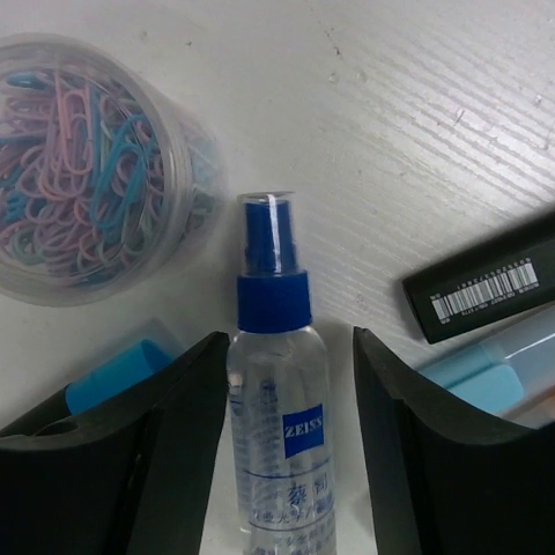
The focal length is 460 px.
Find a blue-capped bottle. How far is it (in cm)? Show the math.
Location: (278, 361)
Opposite edges: (229, 378), (327, 371)
Span in the image = sqrt((327 - 229)^2 + (378 - 371)^2) = 98 px
Physical span ≈ 2.9 cm
Distance = focal length * physical span / span in the image = 460 * 2.9 / 98 = 13.6 cm
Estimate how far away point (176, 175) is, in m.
0.104
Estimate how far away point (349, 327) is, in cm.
15.7
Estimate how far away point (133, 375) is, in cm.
14.7
